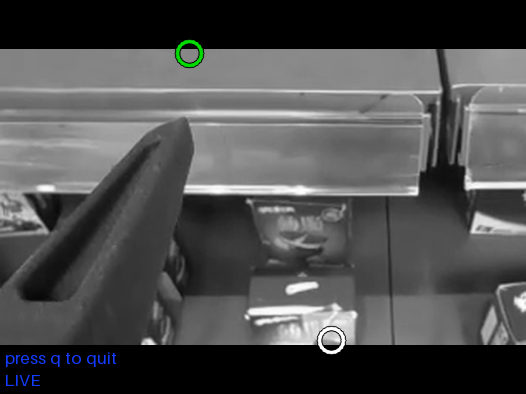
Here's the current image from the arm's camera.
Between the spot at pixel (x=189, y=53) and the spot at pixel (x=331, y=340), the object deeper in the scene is the spot at pixel (x=331, y=340).
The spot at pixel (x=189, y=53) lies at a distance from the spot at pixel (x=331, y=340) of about 35 centimeters.
